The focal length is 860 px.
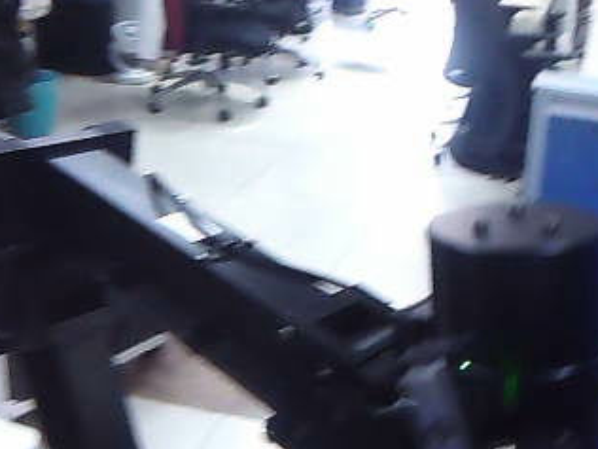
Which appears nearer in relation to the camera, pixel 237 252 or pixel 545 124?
pixel 237 252

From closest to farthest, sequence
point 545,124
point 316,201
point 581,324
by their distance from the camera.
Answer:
point 581,324, point 545,124, point 316,201

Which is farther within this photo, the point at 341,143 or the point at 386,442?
the point at 341,143

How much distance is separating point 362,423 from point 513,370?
6.5 centimetres

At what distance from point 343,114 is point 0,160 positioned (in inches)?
157.71

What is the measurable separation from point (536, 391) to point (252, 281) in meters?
0.135

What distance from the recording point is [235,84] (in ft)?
15.996

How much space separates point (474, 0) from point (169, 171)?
1.405 m

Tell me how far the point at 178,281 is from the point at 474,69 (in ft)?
9.301

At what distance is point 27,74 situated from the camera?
11.092 feet

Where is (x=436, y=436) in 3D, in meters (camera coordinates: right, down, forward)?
(0.034, 0.052, 0.213)

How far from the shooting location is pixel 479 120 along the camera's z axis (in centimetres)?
303.8

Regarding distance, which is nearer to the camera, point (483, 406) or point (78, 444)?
point (483, 406)

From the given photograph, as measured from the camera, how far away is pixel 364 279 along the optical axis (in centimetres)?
277.8

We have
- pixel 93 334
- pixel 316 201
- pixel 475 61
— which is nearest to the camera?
pixel 93 334

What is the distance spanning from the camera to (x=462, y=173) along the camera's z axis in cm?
370.7

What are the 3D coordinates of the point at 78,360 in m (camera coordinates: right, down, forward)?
(-0.115, 0.071, 0.490)

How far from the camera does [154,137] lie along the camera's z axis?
3980mm

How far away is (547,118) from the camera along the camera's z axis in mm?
538

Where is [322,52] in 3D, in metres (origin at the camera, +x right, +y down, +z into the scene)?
(0.150, -1.144, 5.686)

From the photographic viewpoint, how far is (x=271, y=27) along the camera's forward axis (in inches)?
187.14

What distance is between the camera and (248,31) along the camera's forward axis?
458.6cm

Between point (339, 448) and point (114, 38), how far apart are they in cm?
448.1
